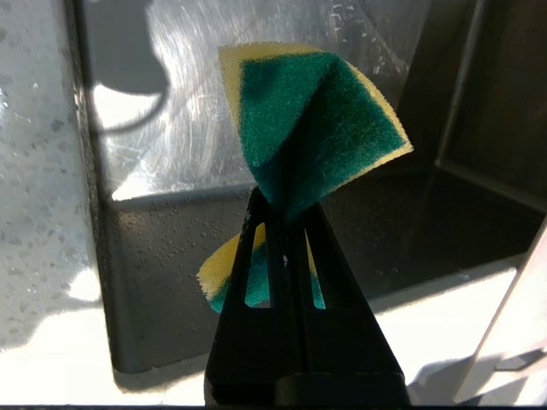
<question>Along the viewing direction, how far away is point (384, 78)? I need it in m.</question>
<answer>Point (384, 78) sits about 0.460m away.</answer>
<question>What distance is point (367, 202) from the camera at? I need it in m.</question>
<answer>The depth is 0.428m.</answer>
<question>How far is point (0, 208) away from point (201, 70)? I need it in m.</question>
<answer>That's roughly 0.268m.</answer>
